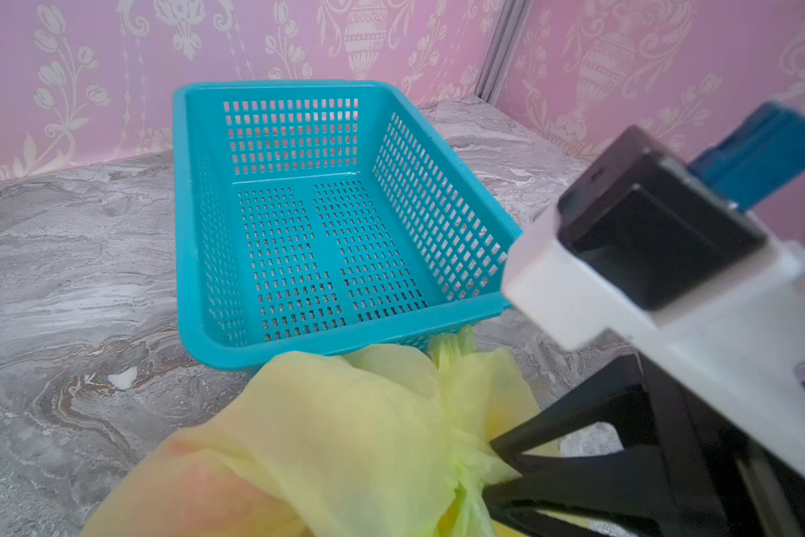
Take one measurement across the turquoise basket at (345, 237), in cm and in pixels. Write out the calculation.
Actual size ≈ 26.5 cm
Opposite edges: (176, 227), (511, 219)
Apparent size = sqrt((511 - 176)^2 + (227 - 219)^2) = 335 px
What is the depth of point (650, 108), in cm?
55.9
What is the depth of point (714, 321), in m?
0.076
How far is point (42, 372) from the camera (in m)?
0.281
